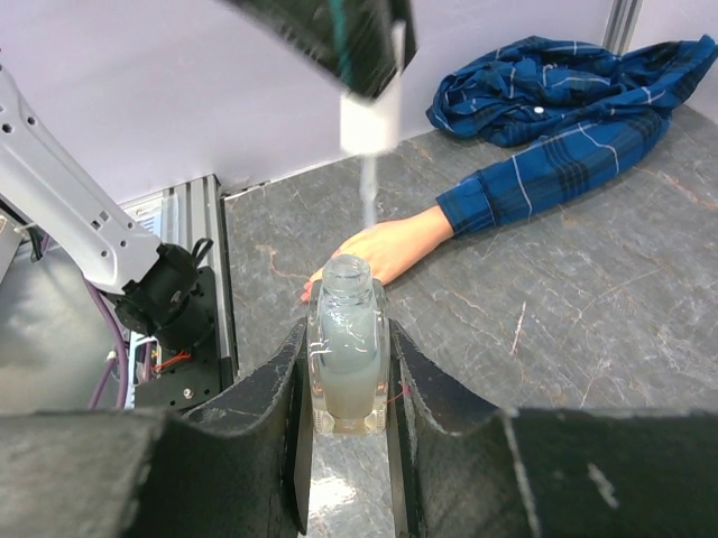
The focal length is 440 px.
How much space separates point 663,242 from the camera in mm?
503

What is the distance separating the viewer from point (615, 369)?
426mm

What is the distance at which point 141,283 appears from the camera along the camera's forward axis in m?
0.419

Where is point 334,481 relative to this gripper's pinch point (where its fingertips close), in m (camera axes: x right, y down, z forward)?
(-0.019, 0.179, 0.263)

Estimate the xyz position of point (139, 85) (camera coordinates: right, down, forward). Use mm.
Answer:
(-305, -259, 611)

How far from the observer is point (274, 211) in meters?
0.663

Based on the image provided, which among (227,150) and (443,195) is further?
(227,150)

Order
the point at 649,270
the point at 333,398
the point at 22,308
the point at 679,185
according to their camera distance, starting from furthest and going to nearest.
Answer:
the point at 22,308, the point at 679,185, the point at 649,270, the point at 333,398

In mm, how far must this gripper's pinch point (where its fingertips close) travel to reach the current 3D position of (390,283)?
393

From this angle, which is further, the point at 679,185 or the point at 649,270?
the point at 679,185

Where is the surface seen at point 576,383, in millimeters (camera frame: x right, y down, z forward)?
(214, 111, 425)

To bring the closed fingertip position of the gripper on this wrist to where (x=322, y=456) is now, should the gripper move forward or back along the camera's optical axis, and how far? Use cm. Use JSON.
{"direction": "forward", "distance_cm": 27.8}

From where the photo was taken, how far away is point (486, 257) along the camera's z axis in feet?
1.759

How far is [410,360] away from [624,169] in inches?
23.07

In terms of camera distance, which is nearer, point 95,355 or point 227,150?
point 95,355

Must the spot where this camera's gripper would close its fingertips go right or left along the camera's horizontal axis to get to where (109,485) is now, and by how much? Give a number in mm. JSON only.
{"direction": "left", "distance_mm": 18}

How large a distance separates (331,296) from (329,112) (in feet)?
2.177

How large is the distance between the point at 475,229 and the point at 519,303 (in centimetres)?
10.8

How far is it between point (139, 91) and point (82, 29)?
0.094m

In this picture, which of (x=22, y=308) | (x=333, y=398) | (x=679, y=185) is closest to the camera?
(x=333, y=398)

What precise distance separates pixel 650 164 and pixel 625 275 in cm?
19.7

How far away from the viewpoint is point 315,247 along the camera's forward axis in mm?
601

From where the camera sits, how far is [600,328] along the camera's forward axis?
45.4 cm

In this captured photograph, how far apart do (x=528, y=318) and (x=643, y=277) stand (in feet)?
0.450

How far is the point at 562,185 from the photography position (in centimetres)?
53.7

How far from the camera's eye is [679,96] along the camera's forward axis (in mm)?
564

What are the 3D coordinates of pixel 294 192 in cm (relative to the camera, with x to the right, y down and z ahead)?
(-9.7, -12.0, 68.0)
